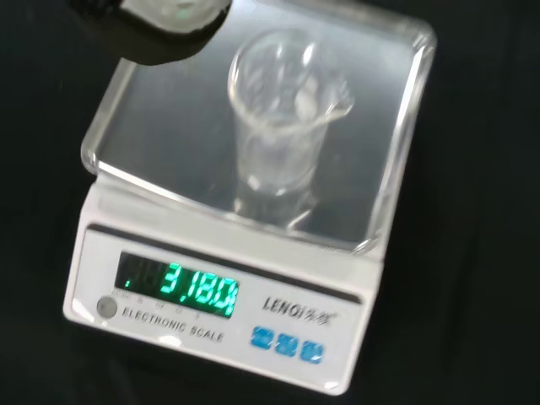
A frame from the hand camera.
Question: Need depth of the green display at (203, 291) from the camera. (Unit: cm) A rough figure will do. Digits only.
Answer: 32

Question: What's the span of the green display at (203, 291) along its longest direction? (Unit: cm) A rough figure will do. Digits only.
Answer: 8

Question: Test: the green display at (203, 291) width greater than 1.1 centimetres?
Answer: Yep

